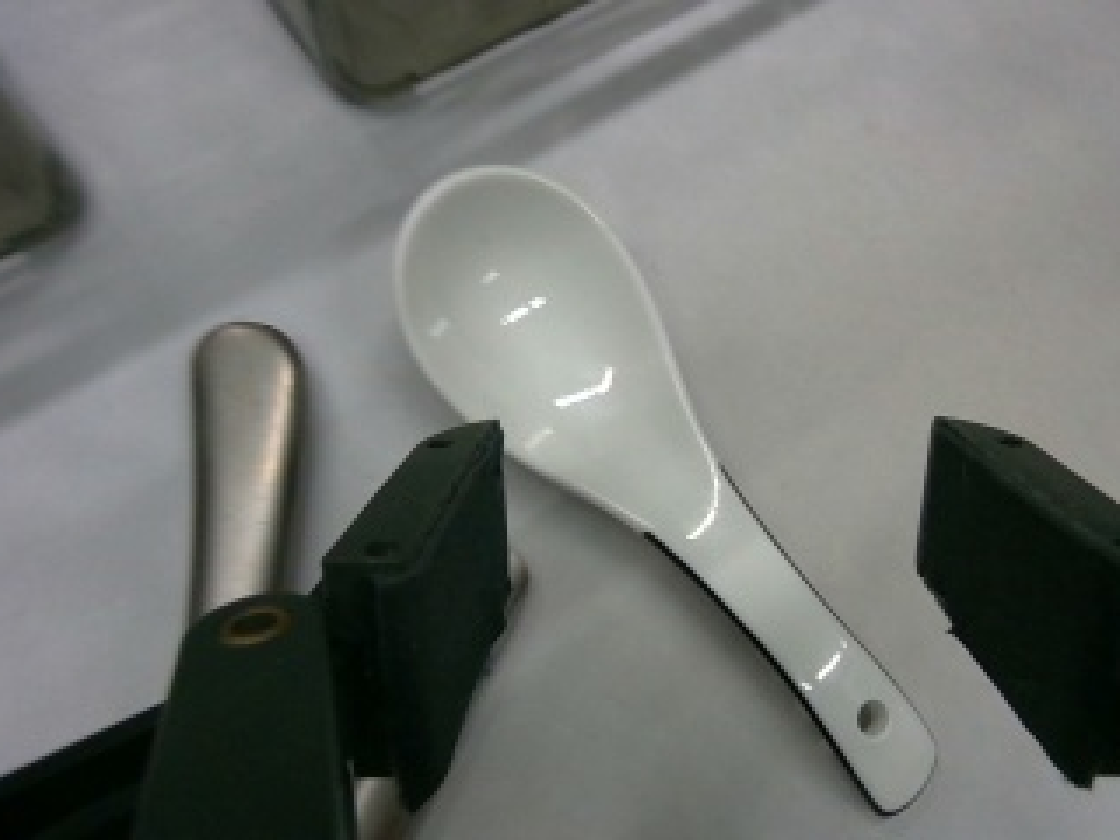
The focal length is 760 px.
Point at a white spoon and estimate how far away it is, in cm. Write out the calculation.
Location: (537, 344)
Edge pixels: (416, 202), (876, 663)
Apparent span = √((876 − 416)² + (663 − 202)²) = 651 px
Actual span ≈ 11.2 cm
Distance from the camera = focal length × actual span / apparent span = 760 × 11.2 / 651 = 13.1 cm
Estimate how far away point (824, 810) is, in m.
0.136
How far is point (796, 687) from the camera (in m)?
0.130
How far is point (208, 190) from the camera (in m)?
0.139
